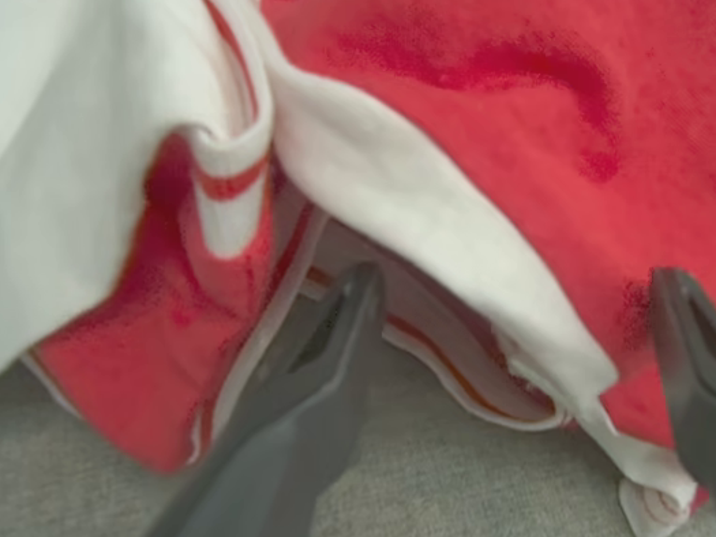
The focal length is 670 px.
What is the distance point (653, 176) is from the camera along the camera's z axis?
11.4 centimetres

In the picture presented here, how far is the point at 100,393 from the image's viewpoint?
0.399ft

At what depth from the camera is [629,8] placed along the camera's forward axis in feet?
0.368

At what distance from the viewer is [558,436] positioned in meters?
0.160

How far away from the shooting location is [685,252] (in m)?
0.114

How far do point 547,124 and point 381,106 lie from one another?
28 mm

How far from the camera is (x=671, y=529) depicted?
14.4 centimetres

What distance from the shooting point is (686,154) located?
11.5cm

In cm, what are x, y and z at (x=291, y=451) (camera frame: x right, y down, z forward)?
(-0.7, 2.1, 7.8)

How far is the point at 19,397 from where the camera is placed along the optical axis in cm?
15.9

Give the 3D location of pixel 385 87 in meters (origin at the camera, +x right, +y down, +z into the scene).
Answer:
(0.005, -0.028, 0.104)

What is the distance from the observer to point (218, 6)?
4.27 inches

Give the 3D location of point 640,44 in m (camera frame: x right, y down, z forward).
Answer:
(0.050, -0.041, 0.113)
